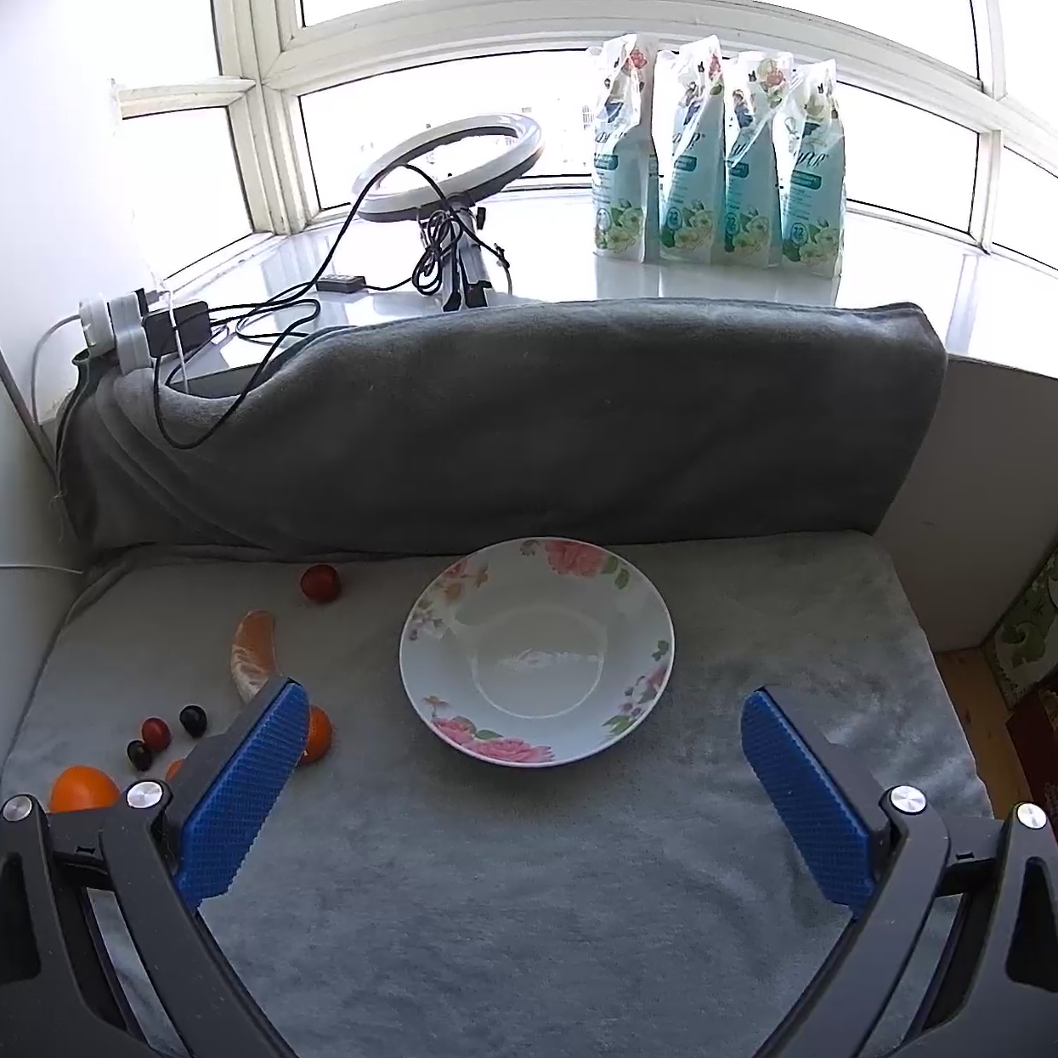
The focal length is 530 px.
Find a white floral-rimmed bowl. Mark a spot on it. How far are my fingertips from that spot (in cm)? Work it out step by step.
Where the fingertips would meet: at (525, 680), depth: about 12.9 cm
White floral-rimmed bowl: at (540, 650), depth: about 35.9 cm
Ahead = object depth - fingertip depth = 35.9 - 12.9 = 23.0 cm
Right of the fingertips: about 1.2 cm
Down from the fingertips: about 4.3 cm
Distance = sqrt(ahead^2 + right^2 + down^2) = sqrt(23.0^2 + 1.2^2 + 4.3^2) = 23.4 cm
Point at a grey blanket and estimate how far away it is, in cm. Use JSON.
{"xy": [601, 930], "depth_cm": 22.0}
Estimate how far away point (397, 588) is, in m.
0.42
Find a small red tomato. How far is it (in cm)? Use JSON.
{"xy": [322, 585], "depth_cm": 40.2}
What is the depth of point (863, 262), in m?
0.47
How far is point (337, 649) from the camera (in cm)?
37.8
